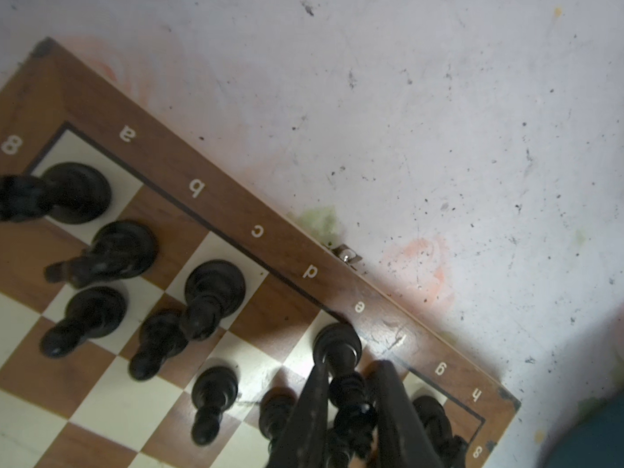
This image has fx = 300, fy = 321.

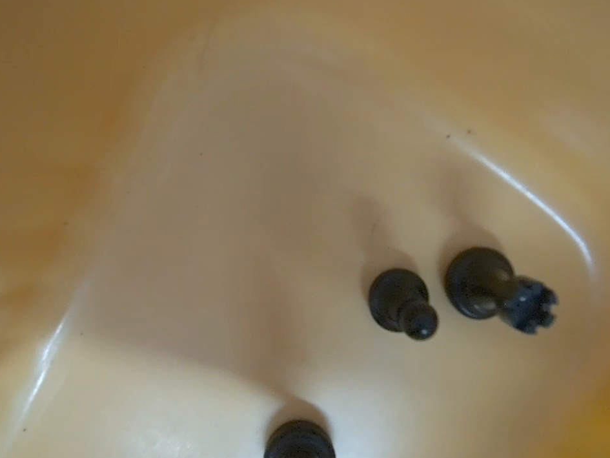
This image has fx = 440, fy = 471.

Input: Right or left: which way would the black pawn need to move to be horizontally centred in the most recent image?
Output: left
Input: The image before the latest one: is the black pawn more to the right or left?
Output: left
